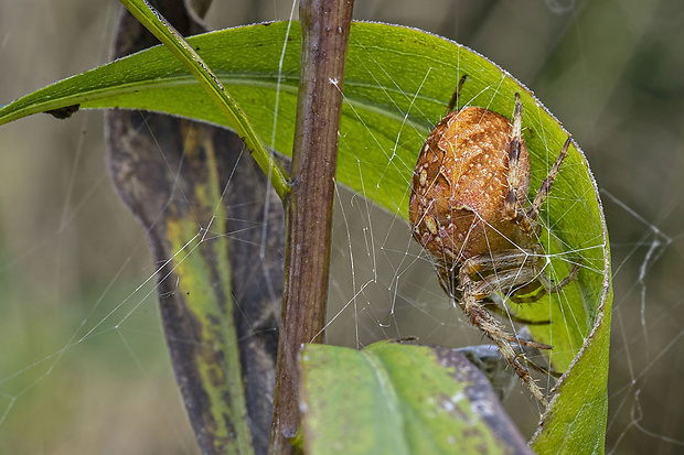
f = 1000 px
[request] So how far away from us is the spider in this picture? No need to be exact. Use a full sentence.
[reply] Along the camera's viewing axis, the spider is 7 centimetres out.
